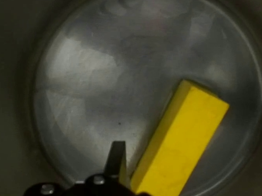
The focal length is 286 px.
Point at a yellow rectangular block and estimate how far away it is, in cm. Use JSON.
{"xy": [181, 143], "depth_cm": 17.1}
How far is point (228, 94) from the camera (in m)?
0.194
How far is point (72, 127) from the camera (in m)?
0.190
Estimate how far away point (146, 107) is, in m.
0.191
